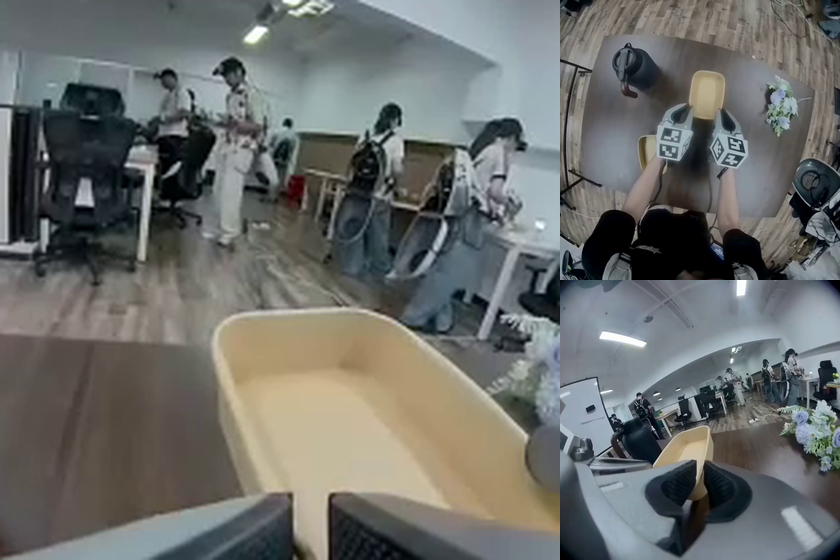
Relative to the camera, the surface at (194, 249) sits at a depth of 11 feet.
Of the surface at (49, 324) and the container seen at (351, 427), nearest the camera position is the container seen at (351, 427).
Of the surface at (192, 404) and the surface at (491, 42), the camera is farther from the surface at (491, 42).
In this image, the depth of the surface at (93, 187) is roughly 7 feet.
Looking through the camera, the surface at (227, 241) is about 12 feet away.
